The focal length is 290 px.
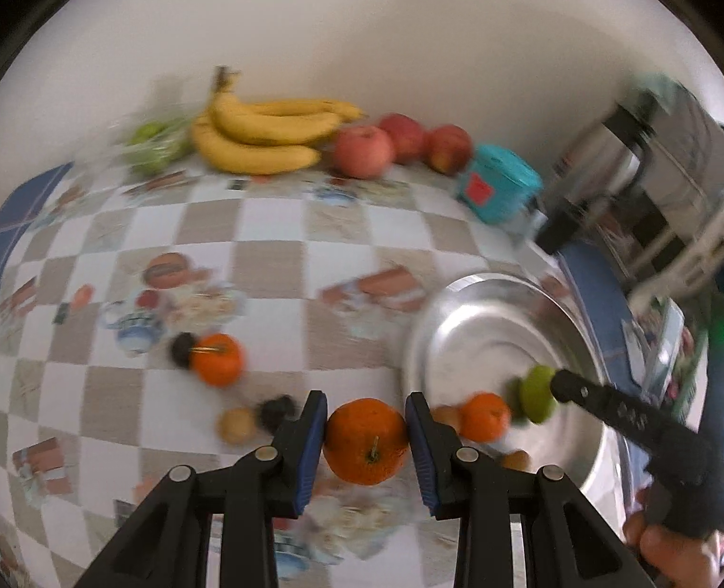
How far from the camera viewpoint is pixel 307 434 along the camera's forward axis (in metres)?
0.08

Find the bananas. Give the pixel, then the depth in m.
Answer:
[267,130], 0.279 m

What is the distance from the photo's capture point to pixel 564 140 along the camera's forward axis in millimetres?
427

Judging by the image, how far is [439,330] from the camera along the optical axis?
239 mm

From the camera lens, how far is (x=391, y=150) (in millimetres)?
324

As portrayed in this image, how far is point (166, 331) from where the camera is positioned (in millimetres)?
195

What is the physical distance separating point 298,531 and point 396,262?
24.1 centimetres

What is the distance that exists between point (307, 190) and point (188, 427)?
0.26 m

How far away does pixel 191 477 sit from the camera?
0.06 m

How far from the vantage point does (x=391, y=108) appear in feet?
1.28

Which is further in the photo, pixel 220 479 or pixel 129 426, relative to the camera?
pixel 129 426

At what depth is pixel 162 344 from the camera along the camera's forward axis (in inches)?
7.44

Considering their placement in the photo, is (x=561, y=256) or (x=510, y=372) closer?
(x=510, y=372)

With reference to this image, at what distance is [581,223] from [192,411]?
0.42 m

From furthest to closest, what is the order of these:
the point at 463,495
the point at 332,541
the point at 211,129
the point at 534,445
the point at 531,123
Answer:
the point at 531,123
the point at 211,129
the point at 534,445
the point at 332,541
the point at 463,495

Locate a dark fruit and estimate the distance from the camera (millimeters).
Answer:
[276,410], 167 millimeters

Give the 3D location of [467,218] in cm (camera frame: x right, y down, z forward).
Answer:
(13.4, -9.9, 35.0)

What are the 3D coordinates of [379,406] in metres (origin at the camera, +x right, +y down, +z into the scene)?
(0.007, 0.044, 0.109)

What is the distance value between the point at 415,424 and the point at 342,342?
0.13m
